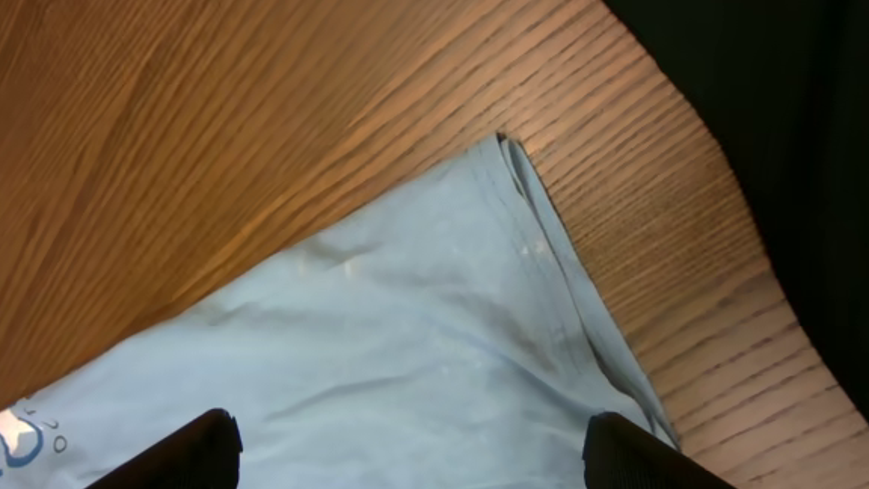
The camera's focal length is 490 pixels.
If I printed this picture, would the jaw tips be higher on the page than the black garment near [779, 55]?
no
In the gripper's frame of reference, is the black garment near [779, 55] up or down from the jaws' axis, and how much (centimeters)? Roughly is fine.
6 cm up
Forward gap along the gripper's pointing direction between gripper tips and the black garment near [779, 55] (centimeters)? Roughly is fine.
13 cm
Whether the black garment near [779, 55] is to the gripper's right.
yes
